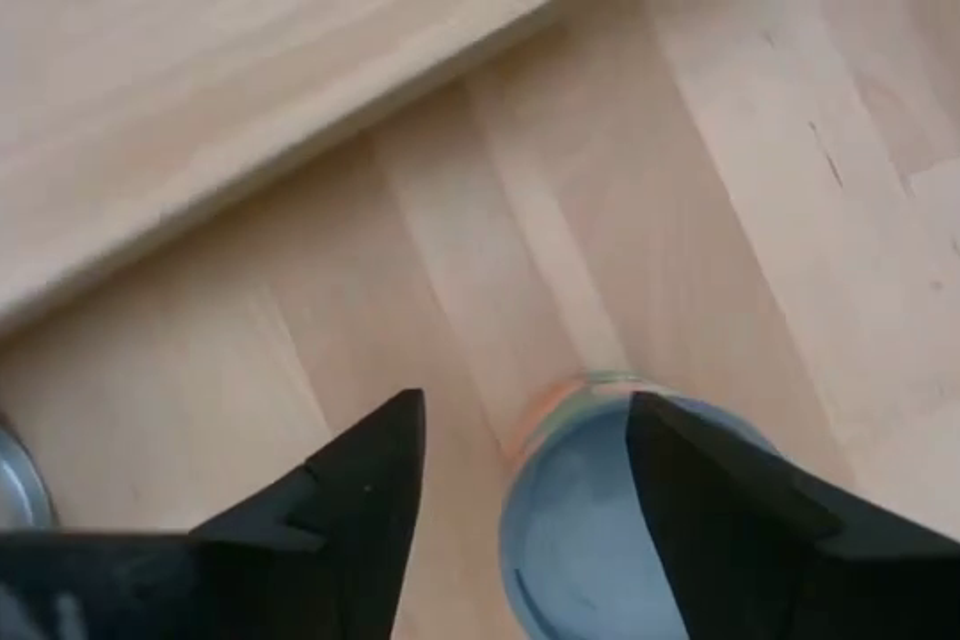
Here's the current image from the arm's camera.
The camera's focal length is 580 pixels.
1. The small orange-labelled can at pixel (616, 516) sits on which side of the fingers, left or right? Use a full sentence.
With respect to the fingers, the small orange-labelled can at pixel (616, 516) is located on the right.
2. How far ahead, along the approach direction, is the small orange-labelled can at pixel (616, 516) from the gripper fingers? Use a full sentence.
Looking down the gripper's axis, the fingertips are behind the small orange-labelled can at pixel (616, 516) by 1.7 inches.
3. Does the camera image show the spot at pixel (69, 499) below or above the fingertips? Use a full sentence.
In the camera image, the spot at pixel (69, 499) is below the fingertips.
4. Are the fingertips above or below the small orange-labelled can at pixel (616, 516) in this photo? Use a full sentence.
The fingertips appear above the small orange-labelled can at pixel (616, 516) in the photo.
